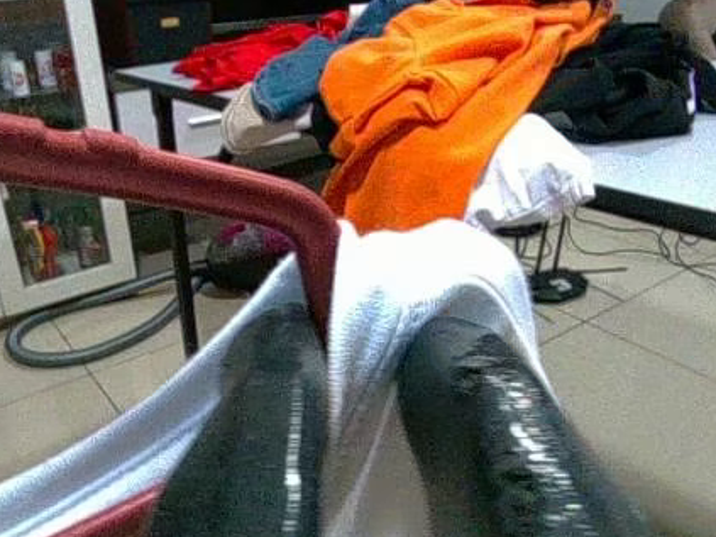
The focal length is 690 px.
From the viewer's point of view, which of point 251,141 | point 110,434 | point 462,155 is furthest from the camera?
point 251,141

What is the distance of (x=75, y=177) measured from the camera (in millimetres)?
81

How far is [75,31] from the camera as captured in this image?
149.0 cm

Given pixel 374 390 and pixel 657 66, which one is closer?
pixel 374 390

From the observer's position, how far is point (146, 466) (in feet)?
0.356

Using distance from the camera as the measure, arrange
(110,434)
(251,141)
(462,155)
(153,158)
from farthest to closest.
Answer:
(251,141) → (462,155) → (110,434) → (153,158)

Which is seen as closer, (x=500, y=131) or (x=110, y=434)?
(x=110, y=434)

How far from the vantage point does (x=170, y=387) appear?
0.367ft

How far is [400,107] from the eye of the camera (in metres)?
0.641

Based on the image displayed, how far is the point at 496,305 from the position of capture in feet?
0.318

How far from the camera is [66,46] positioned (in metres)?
1.517

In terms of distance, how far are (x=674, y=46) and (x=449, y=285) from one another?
2.429 ft

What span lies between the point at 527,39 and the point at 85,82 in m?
1.198

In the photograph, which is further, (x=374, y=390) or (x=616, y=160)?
(x=616, y=160)

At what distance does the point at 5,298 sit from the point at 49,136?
169.5 centimetres

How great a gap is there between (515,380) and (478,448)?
0.44 inches

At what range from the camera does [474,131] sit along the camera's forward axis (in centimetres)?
62.0

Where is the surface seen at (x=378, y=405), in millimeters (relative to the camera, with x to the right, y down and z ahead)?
(3, 18, 91)

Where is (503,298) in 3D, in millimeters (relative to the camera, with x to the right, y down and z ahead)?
(21, 4, 99)

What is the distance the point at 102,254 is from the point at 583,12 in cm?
133.3

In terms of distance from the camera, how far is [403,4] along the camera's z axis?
0.827 meters

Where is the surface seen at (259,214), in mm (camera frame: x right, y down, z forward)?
(-13, -7, 91)

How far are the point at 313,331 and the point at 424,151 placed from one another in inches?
21.82
